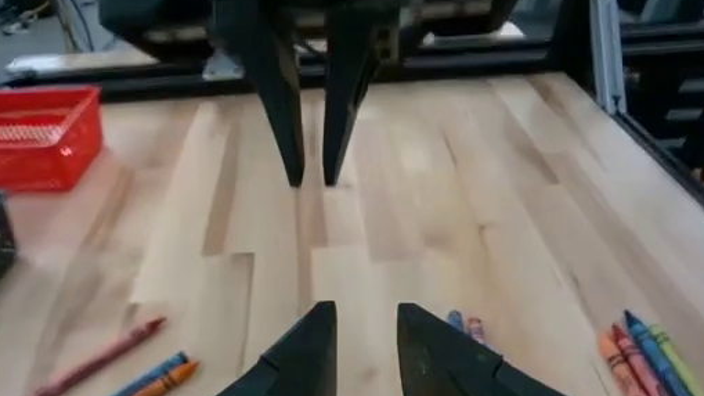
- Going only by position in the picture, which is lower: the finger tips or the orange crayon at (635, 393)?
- In the picture, the orange crayon at (635, 393) appears lower than the finger tips.
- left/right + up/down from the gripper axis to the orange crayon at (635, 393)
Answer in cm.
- It's 15.8 centimetres to the right and 10.5 centimetres down.
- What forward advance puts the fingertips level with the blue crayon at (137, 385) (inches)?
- About 4.8 inches, forward only.
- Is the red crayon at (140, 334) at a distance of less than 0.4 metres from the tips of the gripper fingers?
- yes
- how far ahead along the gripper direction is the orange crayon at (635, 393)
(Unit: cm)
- It's 10.4 centimetres.
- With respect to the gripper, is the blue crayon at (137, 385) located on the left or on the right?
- Hmm, left.
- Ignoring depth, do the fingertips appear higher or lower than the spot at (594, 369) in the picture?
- The fingertips are higher in the picture.
